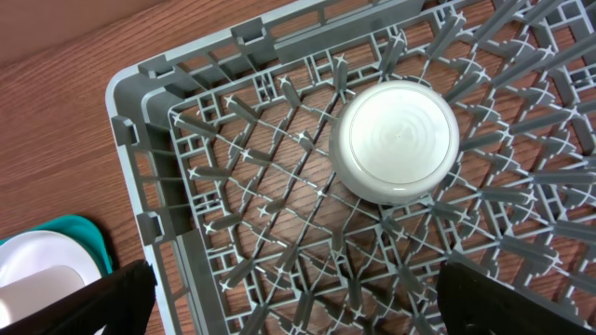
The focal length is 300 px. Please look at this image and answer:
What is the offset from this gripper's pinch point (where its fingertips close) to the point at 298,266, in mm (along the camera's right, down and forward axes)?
(4, 78, 244)

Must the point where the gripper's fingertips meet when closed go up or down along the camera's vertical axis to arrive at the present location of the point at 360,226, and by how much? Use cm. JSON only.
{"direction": "down", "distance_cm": 3.2}

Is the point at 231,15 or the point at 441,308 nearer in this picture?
the point at 441,308

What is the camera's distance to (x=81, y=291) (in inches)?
2.75

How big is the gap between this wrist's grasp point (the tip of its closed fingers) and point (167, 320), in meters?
0.22

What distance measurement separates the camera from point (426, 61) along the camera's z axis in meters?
0.34

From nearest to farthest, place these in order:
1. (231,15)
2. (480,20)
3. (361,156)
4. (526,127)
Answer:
(361,156)
(526,127)
(480,20)
(231,15)

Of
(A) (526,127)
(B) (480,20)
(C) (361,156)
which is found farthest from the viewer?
(B) (480,20)

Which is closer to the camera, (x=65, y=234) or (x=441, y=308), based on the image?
(x=441, y=308)

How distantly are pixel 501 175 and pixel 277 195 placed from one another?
24.3cm

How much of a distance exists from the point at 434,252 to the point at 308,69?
246 mm

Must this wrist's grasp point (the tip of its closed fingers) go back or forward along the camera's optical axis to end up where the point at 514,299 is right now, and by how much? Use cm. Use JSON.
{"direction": "back", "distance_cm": 2.8}

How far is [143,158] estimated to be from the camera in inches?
12.83

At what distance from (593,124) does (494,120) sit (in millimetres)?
99

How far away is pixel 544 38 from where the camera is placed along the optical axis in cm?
32.0

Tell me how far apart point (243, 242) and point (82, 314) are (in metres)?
0.30

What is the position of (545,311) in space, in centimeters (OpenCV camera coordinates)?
(5.2, 3.0, 6.2)

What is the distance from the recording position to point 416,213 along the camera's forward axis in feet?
1.06

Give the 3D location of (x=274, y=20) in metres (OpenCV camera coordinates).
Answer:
(-0.019, -0.131, 0.271)

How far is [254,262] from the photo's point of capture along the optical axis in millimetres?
346

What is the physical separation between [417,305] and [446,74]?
25.4 cm

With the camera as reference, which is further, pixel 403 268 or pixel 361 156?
pixel 403 268

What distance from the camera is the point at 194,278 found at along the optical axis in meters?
0.31

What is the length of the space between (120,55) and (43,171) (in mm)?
189

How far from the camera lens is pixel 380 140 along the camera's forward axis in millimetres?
253

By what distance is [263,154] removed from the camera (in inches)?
13.87

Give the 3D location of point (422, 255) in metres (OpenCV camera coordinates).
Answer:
(0.136, 0.096, 0.323)
